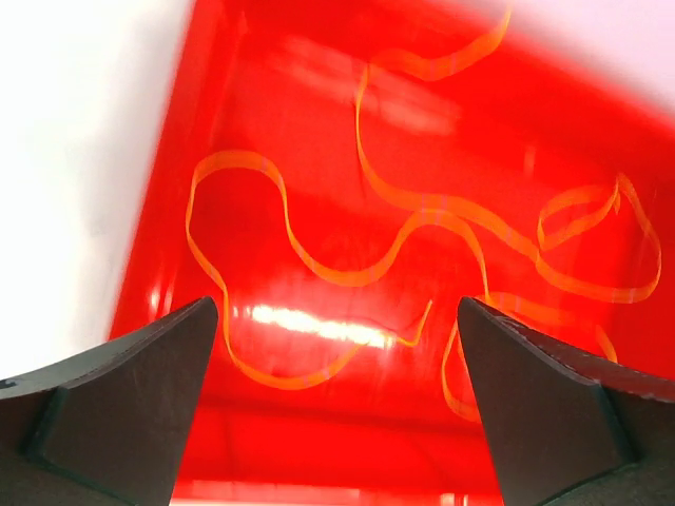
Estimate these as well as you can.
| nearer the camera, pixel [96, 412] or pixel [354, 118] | Pixel [96, 412]. |
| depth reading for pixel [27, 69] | 237 millimeters. |
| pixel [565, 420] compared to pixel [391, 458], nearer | Pixel [565, 420]. |
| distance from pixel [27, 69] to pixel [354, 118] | 197 millimeters. |
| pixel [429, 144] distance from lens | 303 millimeters. |
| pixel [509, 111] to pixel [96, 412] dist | 315 millimeters. |
